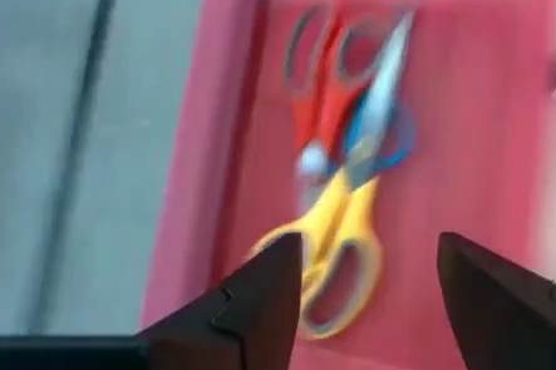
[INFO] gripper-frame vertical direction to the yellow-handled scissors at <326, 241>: down
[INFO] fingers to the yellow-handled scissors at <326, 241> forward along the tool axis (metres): 0.12
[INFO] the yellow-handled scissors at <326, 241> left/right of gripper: left
